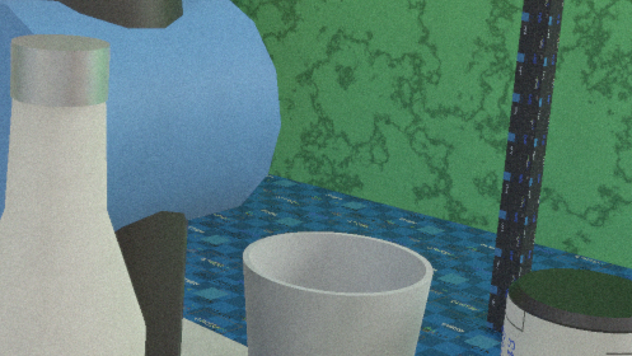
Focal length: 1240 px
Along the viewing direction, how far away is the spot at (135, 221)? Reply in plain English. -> Around 478mm.
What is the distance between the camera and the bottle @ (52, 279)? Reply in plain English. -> 375mm or so.
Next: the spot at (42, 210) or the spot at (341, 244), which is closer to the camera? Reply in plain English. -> The spot at (42, 210) sits closer.
